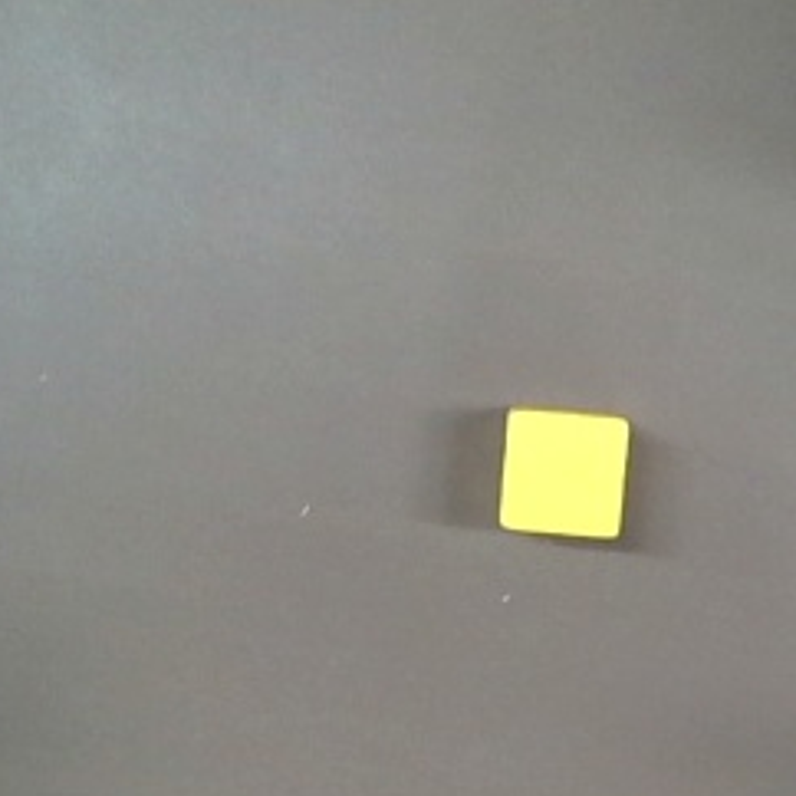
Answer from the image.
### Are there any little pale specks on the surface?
Yes, a few tiny pale specks are visible on the surface.

### Jaw opening for the yellow block at pixel (567, 472)?
0.052 metres

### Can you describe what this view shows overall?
A single bright yellow block sits on a plain grey surface, to the right of and below the middle of the view. Soft shadows fall beside it, and a few tiny pale specks are scattered on the surface. The rest of the surface is empty.

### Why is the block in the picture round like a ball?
It isn't round; the block looks square with slightly rounded corners.

### How far back from the lens is the yellow block at pixel (567, 472)?
0.534 metres

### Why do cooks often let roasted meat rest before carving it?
Resting helps the meat hold on to more of its juices when it is cut.

